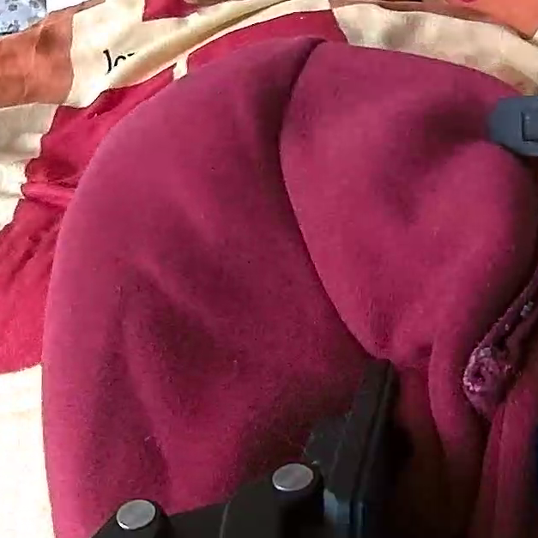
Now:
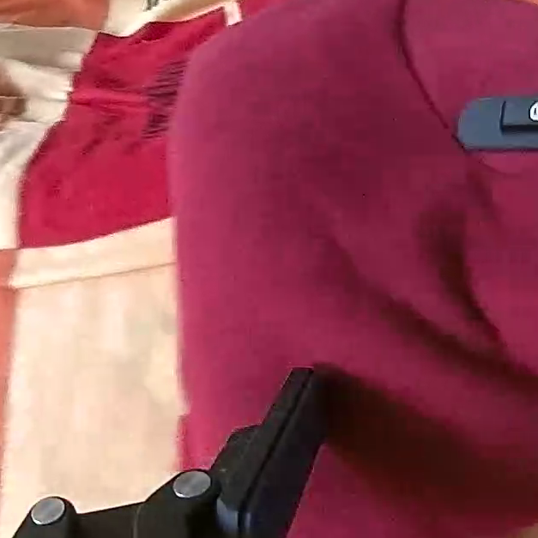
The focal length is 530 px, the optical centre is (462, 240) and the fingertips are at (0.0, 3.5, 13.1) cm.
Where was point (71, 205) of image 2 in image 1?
[1, 333]
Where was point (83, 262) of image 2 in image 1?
[15, 393]
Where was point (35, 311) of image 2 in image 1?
out of view
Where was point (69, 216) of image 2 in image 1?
[0, 345]
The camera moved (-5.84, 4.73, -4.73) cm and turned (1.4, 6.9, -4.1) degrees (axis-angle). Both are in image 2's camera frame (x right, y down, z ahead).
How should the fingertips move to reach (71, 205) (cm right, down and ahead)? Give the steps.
Same point in image 1: (1, 333)
Lens distortion: too large to triangulate
Depth ≈ 19.4 cm
Right of the camera ≈ -17.9 cm
Down from the camera ≈ -1.6 cm
Offset = (right, down, depth) − fingertips = (-17.9, -1.6, 19.4) − (0.0, 3.5, 13.1) = (-17.9, -5.1, 6.3) cm
Would the fingertips close on that exact spot? no
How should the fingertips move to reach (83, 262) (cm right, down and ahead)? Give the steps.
Same point in image 1: (15, 393)
Lens distortion: too large to triangulate
Depth ≈ 18.4 cm
Right of the camera ≈ -16.2 cm
Down from the camera ≈ 1.0 cm
Offset = (right, down, depth) − fingertips = (-16.2, 1.0, 18.4) − (0.0, 3.5, 13.1) = (-16.2, -2.5, 5.3) cm
Would the fingertips close on that exact spot? no
